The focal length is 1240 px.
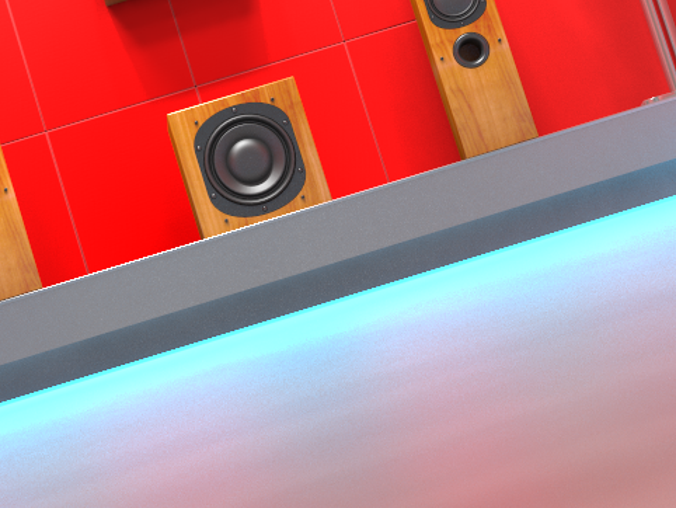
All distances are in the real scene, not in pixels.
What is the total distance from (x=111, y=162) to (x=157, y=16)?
1.62 ft

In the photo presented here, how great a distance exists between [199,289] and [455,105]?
0.92 meters

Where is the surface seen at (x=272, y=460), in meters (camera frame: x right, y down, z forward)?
(-0.06, 0.18, 1.07)

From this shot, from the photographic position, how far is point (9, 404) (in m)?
3.05

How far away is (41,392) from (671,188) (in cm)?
178

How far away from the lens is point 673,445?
2.39 feet

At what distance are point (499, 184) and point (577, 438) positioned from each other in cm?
245

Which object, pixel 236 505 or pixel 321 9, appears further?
pixel 321 9

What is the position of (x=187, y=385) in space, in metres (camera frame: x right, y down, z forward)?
(-0.25, 0.22, 2.07)

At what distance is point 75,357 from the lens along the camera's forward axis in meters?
3.29

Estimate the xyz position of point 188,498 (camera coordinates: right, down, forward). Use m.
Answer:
(-0.12, 0.20, 1.00)

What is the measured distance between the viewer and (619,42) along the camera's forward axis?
13.5 feet

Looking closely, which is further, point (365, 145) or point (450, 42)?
point (365, 145)

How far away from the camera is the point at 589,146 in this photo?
129 inches

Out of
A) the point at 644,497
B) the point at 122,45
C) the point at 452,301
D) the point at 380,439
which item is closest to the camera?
the point at 644,497

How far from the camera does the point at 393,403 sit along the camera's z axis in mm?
1194

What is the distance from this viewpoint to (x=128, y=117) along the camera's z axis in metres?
3.90

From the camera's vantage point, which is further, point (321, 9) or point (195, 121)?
point (321, 9)

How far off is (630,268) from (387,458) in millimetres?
974

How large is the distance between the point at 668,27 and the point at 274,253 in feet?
4.36

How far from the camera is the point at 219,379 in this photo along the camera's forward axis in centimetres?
200

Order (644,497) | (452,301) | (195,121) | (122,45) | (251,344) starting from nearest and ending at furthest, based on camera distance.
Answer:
(644,497)
(452,301)
(251,344)
(195,121)
(122,45)

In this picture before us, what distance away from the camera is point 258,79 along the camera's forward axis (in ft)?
13.0
